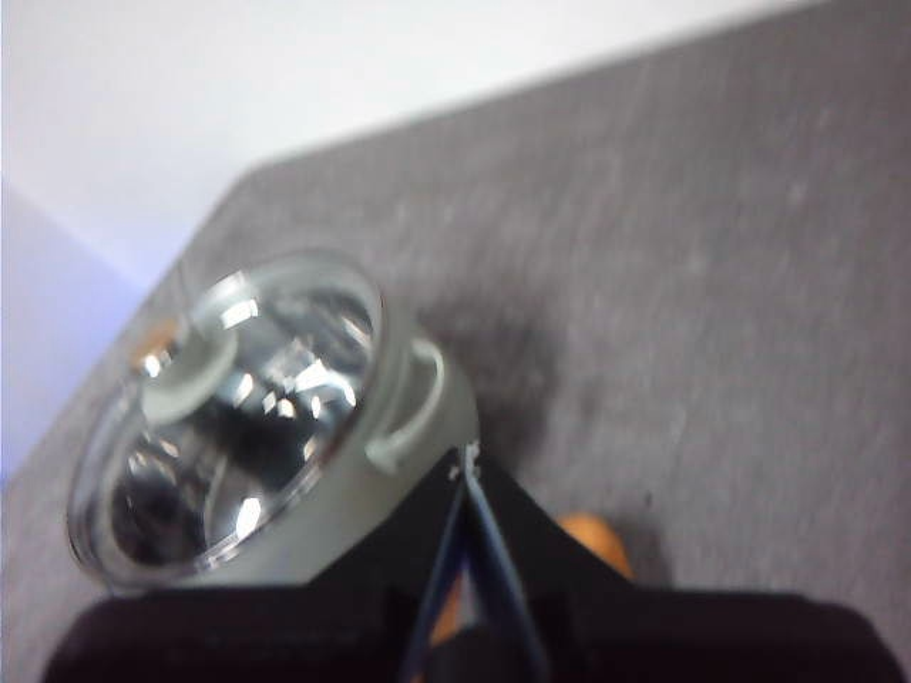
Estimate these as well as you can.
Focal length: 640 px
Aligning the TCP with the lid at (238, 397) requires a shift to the left.
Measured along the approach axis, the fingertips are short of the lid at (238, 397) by 32.6 cm.
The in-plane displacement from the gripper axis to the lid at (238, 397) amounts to 17.3 cm left and 14.6 cm down.
